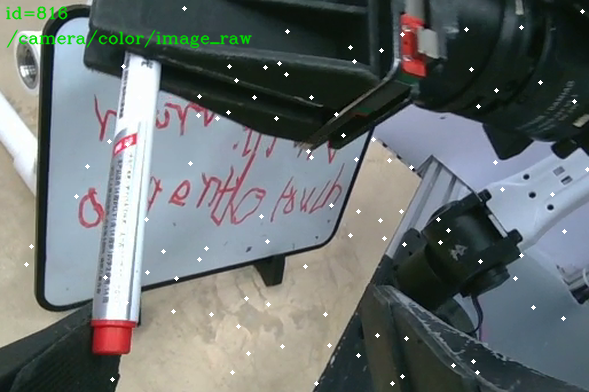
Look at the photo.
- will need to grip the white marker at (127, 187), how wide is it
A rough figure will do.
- 0.01 m
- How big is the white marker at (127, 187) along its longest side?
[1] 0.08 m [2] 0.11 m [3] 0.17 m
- [1]
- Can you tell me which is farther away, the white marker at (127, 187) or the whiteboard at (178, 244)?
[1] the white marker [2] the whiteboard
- [2]
